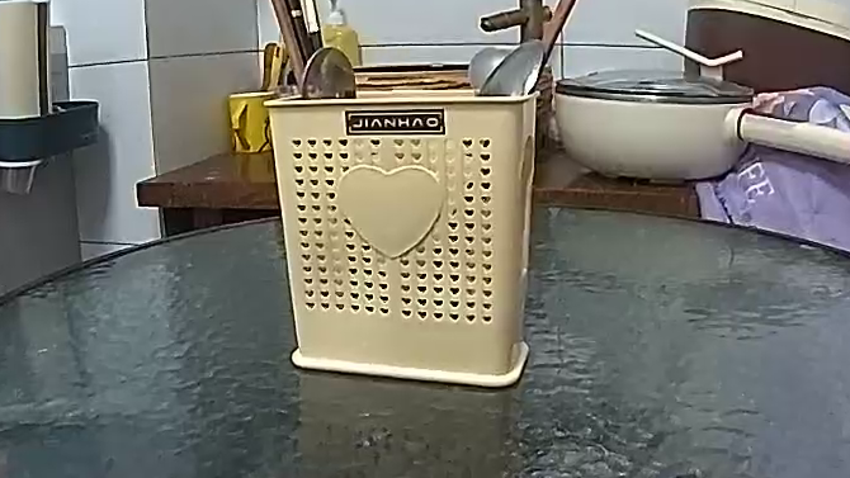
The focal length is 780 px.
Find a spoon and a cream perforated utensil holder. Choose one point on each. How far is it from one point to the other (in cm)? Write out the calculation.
Spoon: pixel (518, 75), depth ≈ 40.9 cm
Cream perforated utensil holder: pixel (405, 189), depth ≈ 40.3 cm
Difference in the image plane ≈ 9.0 cm
Depth difference = 40.9 − 40.3 = 0.6 cm
Straight-line distance = √(difference in the image plane² + depth difference²) = √(9.0² + 0.6²) = 9.0 cm
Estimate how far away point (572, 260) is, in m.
0.65
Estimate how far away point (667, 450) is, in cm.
33.8
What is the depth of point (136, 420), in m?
0.40
